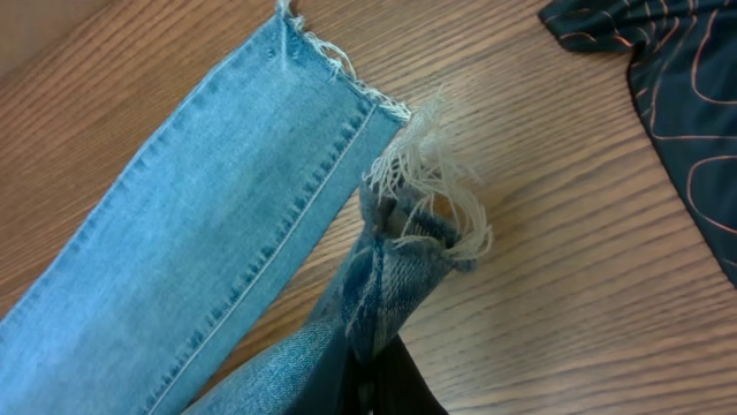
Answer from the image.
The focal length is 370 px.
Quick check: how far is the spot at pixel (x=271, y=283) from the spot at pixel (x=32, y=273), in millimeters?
233
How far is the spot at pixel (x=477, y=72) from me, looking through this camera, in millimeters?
235
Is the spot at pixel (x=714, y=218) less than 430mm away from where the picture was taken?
yes
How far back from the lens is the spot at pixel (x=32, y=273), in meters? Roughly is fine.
0.33
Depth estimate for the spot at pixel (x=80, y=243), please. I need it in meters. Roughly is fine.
0.32
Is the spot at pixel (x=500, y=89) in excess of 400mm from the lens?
no
